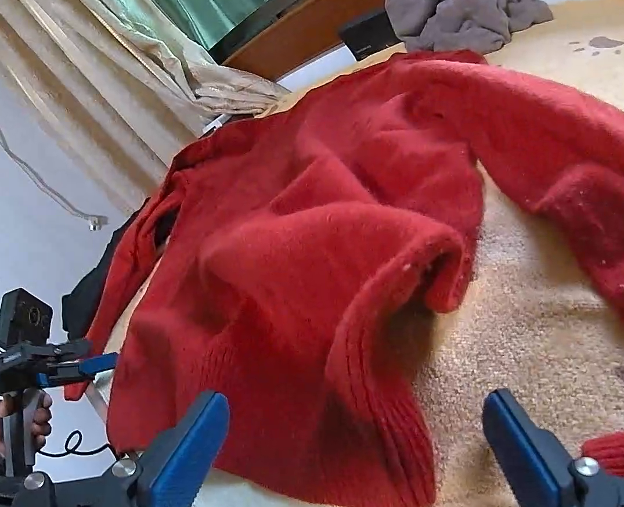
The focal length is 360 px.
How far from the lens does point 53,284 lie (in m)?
1.124

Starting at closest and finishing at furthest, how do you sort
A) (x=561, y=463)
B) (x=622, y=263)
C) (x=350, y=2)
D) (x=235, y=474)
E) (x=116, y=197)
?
(x=561, y=463), (x=622, y=263), (x=235, y=474), (x=350, y=2), (x=116, y=197)

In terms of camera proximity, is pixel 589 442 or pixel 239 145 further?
pixel 239 145

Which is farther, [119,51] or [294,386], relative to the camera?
[119,51]

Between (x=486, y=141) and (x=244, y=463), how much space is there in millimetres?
229

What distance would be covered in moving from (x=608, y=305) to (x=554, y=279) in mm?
28

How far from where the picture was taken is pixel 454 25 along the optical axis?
345mm

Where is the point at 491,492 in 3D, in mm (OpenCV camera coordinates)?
(59, 80, 89)

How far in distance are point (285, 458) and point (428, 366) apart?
0.258ft

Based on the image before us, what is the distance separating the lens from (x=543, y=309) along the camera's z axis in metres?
0.123

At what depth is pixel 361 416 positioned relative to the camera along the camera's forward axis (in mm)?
119

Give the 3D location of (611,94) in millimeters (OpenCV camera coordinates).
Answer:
(214, -130, 176)

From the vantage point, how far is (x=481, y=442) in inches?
4.14

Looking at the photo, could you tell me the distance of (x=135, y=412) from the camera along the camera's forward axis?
0.277m

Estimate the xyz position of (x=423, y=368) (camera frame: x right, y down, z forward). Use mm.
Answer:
(47, 49, 142)

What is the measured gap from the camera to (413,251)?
132mm

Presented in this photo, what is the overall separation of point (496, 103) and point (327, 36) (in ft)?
1.820

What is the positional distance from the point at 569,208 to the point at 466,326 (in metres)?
0.072

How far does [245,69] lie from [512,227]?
0.785m

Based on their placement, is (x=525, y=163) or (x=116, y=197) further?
(x=116, y=197)

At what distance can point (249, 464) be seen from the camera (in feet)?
0.519

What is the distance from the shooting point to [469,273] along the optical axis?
0.157 m

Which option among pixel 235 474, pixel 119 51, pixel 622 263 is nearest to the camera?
pixel 622 263
